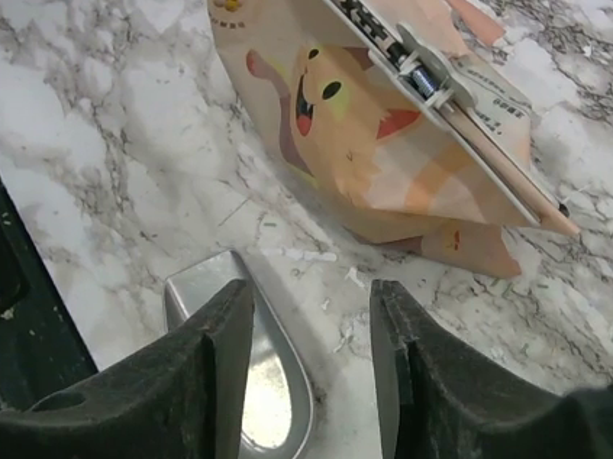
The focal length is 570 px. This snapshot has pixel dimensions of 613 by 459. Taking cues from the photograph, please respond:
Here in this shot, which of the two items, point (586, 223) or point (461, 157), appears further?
point (586, 223)

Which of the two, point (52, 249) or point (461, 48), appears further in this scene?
point (52, 249)

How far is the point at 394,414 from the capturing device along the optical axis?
0.326 ft

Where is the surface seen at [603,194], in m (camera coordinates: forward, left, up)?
(0.344, -0.185, 0.022)

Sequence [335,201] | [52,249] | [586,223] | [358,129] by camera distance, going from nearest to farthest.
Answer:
[358,129]
[335,201]
[586,223]
[52,249]

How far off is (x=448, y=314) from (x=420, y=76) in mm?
168

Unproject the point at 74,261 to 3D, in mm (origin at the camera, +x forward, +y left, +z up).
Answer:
(425, 169, -23)

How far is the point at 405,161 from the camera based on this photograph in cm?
27.6

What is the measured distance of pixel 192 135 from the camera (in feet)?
1.43

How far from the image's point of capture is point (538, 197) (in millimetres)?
222

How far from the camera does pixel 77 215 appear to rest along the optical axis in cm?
43.7

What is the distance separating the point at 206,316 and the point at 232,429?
0.080 feet

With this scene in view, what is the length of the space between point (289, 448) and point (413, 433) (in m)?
0.27

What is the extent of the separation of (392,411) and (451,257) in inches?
9.75

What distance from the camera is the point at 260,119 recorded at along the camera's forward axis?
13.80 inches

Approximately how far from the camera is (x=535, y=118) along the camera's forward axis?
37.1 centimetres

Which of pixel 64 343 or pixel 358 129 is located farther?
pixel 64 343

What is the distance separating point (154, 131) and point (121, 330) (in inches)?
6.03

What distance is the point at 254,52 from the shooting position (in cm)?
32.9

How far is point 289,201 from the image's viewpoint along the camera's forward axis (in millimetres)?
397

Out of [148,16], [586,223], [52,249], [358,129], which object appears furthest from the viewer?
[148,16]

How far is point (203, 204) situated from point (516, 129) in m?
0.23

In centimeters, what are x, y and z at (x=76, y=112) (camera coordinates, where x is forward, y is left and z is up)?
(47.1, 18.7, 9.6)
